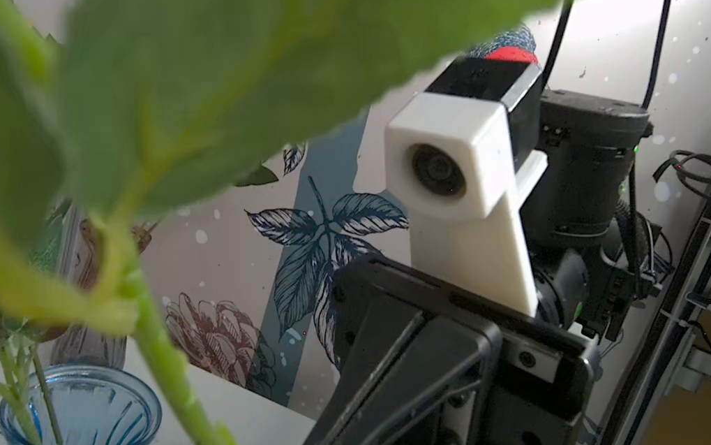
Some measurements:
1. Which is the more distant of pixel [460, 308] and pixel [654, 329]?
Pixel [654, 329].
2. If you measured straight from pixel [654, 329] to pixel [579, 398] with a ruler, what would you get, in inches? Write numbers in words.
Twenty-seven inches.
3. Pixel [670, 76] is how far from the camera, in inches? Write numbers in words.
Twenty-eight inches.
4. Depth reading at pixel [225, 264], in inches? Write numbers in words.
Thirty-three inches.
5. Would pixel [579, 398] be farther from the viewpoint than pixel [684, 18]?
No.
6. What depth would a depth sensor at the camera report for pixel [261, 290], in inches? Write numbers in words.
Thirty-three inches.
7. Can you estimate how far pixel [670, 76] is from pixel [261, 290], in inches? Write numbers in words.
Twenty-seven inches.
